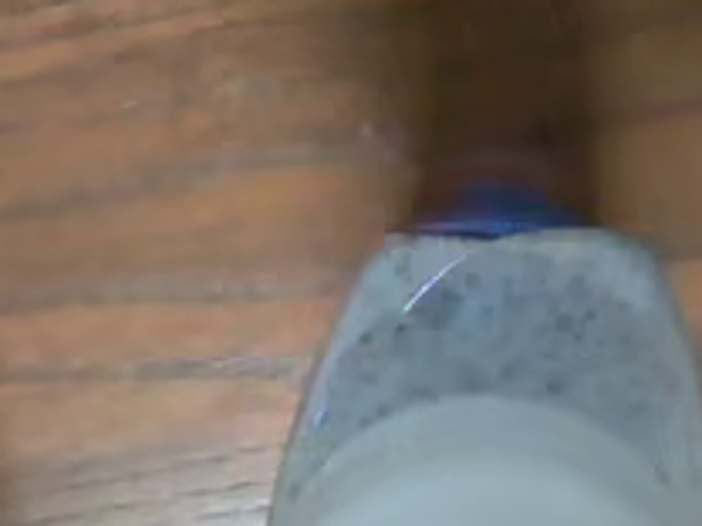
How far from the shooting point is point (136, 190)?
0.709ft

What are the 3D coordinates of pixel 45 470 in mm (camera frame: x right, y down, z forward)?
(-61, 42, 222)

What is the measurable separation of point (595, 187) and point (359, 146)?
0.046 m

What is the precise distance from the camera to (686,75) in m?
0.204

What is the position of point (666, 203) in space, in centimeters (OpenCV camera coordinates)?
(6.0, -1.1, 20.6)

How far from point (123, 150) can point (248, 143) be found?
0.080 ft

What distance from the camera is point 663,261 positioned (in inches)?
8.11

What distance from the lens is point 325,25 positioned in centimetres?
21.0

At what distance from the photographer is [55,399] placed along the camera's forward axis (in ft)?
0.725

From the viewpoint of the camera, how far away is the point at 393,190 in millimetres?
211

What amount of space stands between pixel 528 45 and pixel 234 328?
78 millimetres

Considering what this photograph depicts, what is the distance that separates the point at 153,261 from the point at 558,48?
0.088 m

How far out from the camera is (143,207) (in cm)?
21.6

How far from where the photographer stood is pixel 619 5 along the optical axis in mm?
204

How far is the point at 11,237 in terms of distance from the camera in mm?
219

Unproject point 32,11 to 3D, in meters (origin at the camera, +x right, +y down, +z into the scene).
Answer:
(-0.060, -0.048, 0.216)
